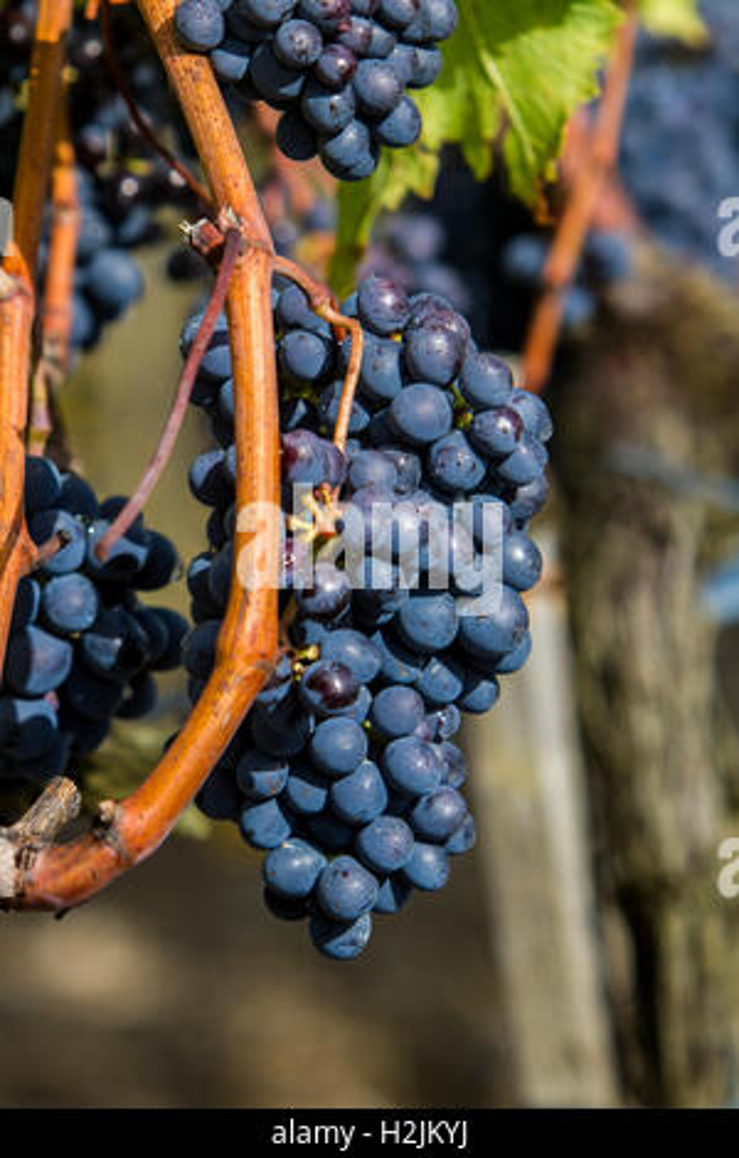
**Looking at the grape bunch at pixel 370,602, how wide is it?**
8 cm

**Measure longest side of the grape bunch at pixel 370,602.**
16 cm

